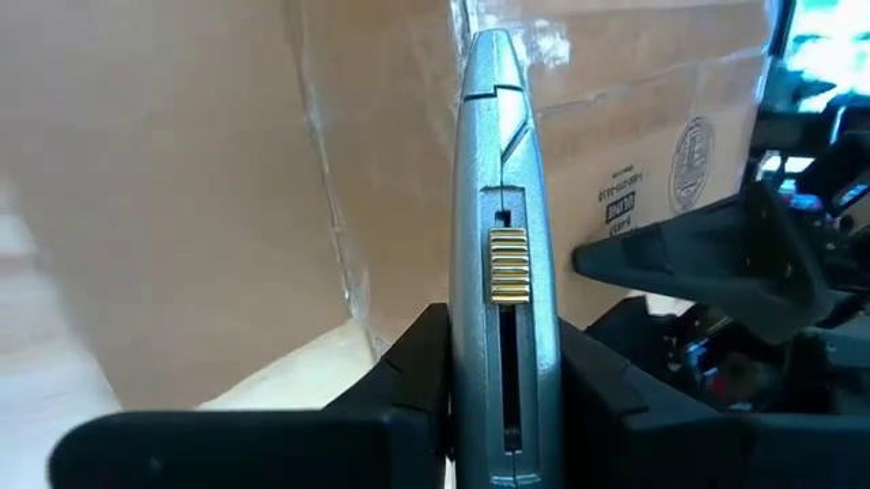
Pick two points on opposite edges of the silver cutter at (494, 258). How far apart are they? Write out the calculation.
True size ≈ 1.8 cm
Edge pixels: (452, 259), (551, 258)
Apparent size = √((551 − 452)² + (259 − 258)²) = 99 px
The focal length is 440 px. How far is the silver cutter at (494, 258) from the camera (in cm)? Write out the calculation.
Distance = focal length × true size ÷ apparent size = 440 × 1.8 ÷ 99 = 8.0 cm
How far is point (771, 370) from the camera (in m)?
0.195
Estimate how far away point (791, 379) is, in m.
0.191
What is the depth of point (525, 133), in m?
0.086
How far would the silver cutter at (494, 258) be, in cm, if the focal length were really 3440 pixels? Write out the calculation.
Distance = focal length × true size ÷ apparent size = 3440 × 1.8 ÷ 99 = 62.5 cm
